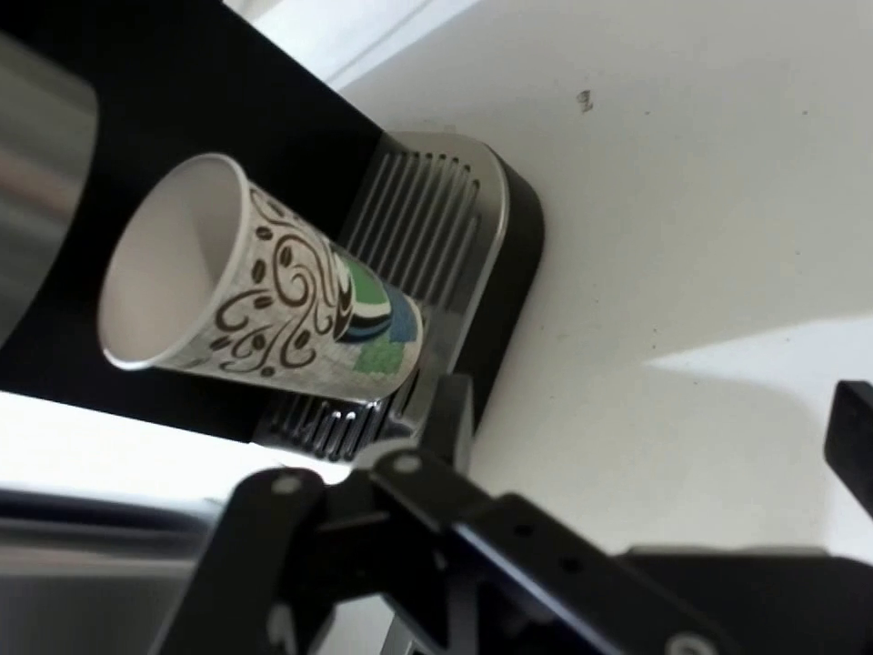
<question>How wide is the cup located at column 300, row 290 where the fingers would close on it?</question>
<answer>7.4 cm</answer>
